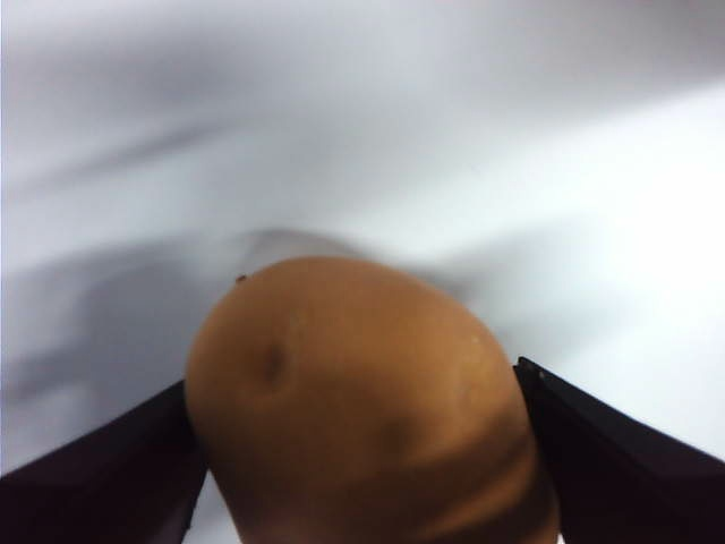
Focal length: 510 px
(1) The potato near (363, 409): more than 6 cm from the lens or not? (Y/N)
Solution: Y.
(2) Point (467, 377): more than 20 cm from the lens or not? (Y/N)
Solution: N.
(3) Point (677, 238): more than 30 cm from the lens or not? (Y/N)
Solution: N.
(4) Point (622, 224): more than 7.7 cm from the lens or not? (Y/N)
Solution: Y.
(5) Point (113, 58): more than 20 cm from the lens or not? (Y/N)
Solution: N.
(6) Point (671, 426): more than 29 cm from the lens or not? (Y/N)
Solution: N.
